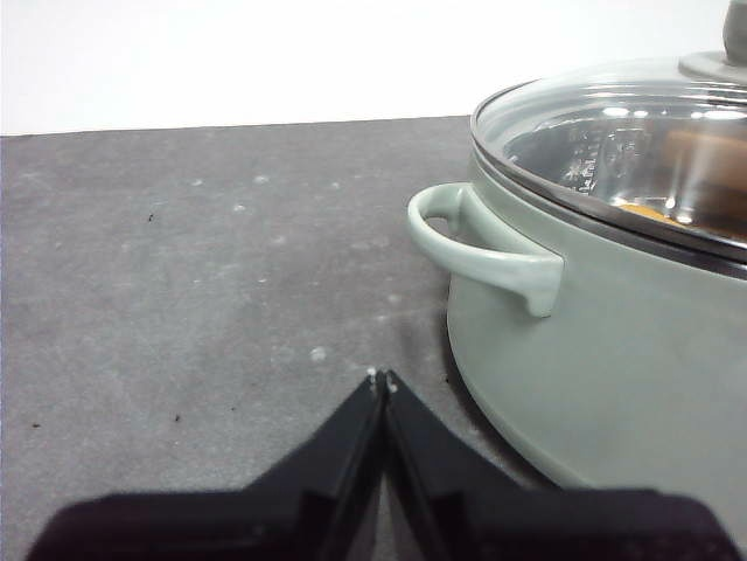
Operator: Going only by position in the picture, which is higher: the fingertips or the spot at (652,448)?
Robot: In the picture, the fingertips appear higher than the spot at (652,448).
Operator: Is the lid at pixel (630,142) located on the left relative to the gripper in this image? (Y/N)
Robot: N
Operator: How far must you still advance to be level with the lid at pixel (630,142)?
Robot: Estimated 0.214 m.
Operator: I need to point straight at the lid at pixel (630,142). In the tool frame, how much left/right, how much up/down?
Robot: You'd move 0.149 m right and 0.038 m up.
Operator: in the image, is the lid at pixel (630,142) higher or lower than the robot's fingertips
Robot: In the image, the lid at pixel (630,142) appears higher than the robot's fingertips.
